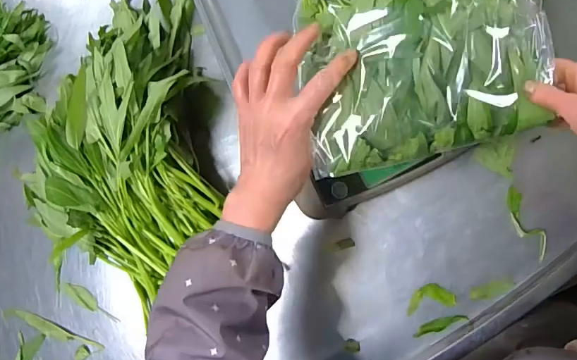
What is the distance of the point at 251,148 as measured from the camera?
35.3 centimetres

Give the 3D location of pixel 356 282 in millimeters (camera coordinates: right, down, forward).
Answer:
(75, 118, 483)

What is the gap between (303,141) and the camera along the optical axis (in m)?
0.334

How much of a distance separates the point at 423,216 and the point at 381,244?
0.058 meters

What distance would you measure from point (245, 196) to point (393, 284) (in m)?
0.221

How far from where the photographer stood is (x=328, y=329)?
19.28 inches

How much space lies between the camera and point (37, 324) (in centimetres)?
58.8

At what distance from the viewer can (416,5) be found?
1.057 ft

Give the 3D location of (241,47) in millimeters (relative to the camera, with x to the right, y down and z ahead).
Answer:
(-51, -135, 430)

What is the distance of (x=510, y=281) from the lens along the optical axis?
435 mm

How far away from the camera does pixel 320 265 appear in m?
0.503

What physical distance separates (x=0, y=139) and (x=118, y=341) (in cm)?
42.2

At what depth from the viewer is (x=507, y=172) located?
44.9 cm

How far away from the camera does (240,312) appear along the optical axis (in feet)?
1.077

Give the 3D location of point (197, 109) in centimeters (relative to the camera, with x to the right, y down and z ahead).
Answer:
(-12.6, -9.3, 57.8)
